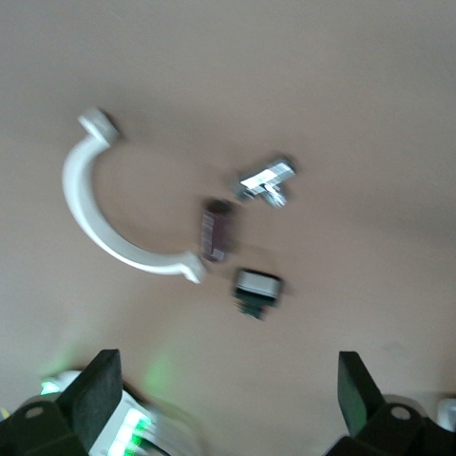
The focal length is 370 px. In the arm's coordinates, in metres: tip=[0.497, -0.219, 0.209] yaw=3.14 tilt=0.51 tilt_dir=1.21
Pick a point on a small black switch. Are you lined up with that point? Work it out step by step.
Small black switch: pixel (257, 290)
Going straight down, the gripper lands at: (283, 180)
Offset right in the image: about -0.023 m
Offset up in the image: about -0.122 m
Image right, in the arm's axes = (cos(yaw), sin(yaw)) = (cos(3.14), sin(3.14)) = (-1.000, 0.002)
Image up, in the arm's axes = (-sin(yaw), cos(yaw)) = (-0.002, -1.000)
Move = offset right * image right + offset up * image up = -0.023 * (-1.000, 0.002) + (-0.122) * (-0.002, -1.000) = (0.023, 0.122) m
Goal = tip + move = (0.497, -0.219) + (0.023, 0.122) = (0.520, -0.097) m
Distance to move = sqrt(0.023^2 + 0.122^2) = 0.124 m
Lined up (within 0.02 m)? 0.124 >= 0.02, so no
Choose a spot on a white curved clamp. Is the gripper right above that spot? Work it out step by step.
White curved clamp: pixel (102, 218)
Going straight down, the gripper lands at: (283, 180)
Offset right in the image: about -0.205 m
Offset up in the image: about -0.063 m
Image right, in the arm's axes = (cos(yaw), sin(yaw)) = (cos(3.14), sin(3.14)) = (-1.000, 0.002)
Image up, in the arm's axes = (-sin(yaw), cos(yaw)) = (-0.002, -1.000)
Move = offset right * image right + offset up * image up = -0.205 * (-1.000, 0.002) + (-0.063) * (-0.002, -1.000) = (0.205, 0.063) m
Goal = tip + move = (0.497, -0.219) + (0.205, 0.063) = (0.702, -0.156) m
Distance to move = sqrt(0.205^2 + 0.063^2) = 0.214 m
Lined up (within 0.02 m)? 0.214 >= 0.02, so no
